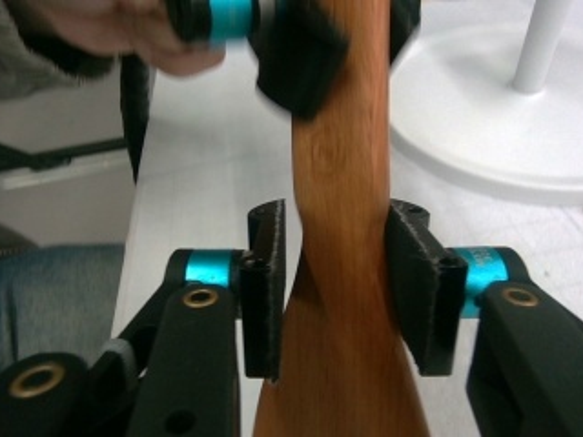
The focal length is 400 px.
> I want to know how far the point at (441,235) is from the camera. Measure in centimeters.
approximately 21.4 centimeters
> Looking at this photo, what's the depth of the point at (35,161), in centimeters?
approximately 140.9 centimeters
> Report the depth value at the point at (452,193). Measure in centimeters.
approximately 23.2 centimeters
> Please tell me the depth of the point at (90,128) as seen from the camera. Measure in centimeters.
approximately 153.3 centimeters
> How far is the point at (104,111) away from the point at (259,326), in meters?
approximately 1.765 meters
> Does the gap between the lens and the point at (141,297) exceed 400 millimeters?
no
